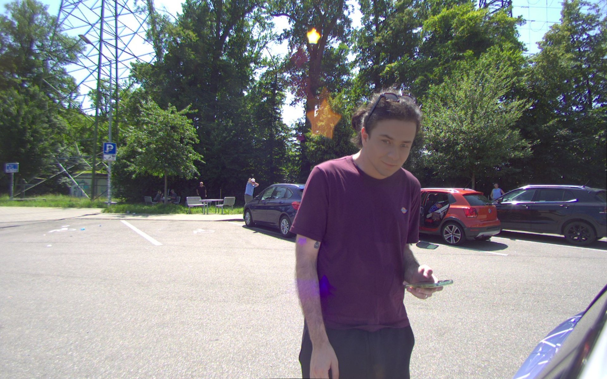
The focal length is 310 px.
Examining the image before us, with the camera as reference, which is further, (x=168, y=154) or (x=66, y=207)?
(x=66, y=207)

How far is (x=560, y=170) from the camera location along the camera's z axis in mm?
18979

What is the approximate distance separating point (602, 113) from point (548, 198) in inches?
645

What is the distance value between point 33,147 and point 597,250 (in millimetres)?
36199

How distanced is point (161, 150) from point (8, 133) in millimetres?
17924

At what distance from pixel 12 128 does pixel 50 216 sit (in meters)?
18.1

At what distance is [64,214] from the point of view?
15395mm

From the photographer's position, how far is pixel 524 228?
9.47 m

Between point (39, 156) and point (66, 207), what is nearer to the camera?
point (66, 207)

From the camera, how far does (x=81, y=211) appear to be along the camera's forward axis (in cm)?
1683

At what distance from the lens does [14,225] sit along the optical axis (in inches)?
450

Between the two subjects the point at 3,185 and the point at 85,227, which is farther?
the point at 3,185

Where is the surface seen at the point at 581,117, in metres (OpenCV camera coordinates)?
(17.75, -4.12, 19.72)

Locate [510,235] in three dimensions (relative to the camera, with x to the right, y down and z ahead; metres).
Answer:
(6.61, 1.49, 9.85)

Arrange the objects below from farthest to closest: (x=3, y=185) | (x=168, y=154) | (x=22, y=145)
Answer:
(x=3, y=185)
(x=22, y=145)
(x=168, y=154)

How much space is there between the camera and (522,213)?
31.0 ft

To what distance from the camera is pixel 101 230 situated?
1036cm

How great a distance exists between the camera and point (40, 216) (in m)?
14.4

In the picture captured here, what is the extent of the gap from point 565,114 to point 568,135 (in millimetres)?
2220

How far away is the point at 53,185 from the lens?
1842 inches

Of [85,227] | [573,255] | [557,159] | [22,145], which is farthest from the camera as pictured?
[22,145]

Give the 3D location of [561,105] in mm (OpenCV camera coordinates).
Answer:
(17113, -5089, 20528)

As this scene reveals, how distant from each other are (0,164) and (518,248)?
36.0 metres
